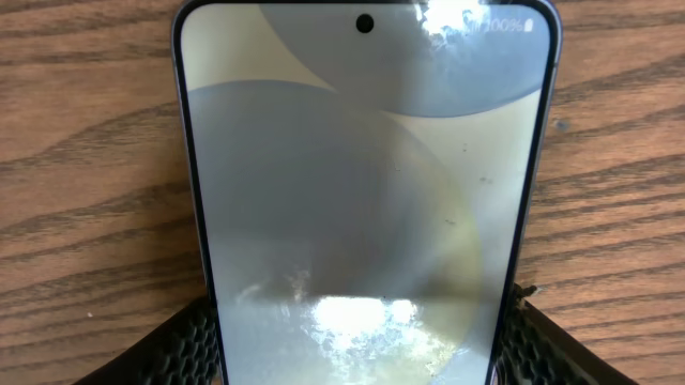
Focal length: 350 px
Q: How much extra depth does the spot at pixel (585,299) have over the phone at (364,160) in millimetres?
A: 23
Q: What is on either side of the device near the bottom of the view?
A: A black, textured gripper finger is on each side of the phone.
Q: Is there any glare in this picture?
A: Yes, bright reflections on the glossy screen
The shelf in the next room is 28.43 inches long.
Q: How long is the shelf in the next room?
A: The shelf in the next room is 28.43 inches long.
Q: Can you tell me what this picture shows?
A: A smartphone with a pale wallpaper of overlapping rounded shapes is seen between two black gripper fingers, above a wood-grain surface.
